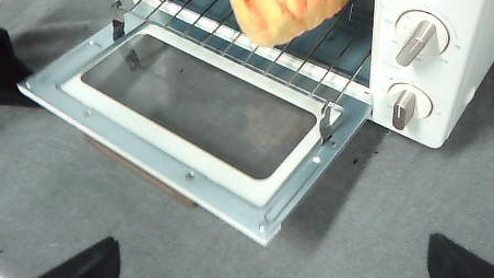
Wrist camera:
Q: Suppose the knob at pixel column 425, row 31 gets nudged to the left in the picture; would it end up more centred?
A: yes
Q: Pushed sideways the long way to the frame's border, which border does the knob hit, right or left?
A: left
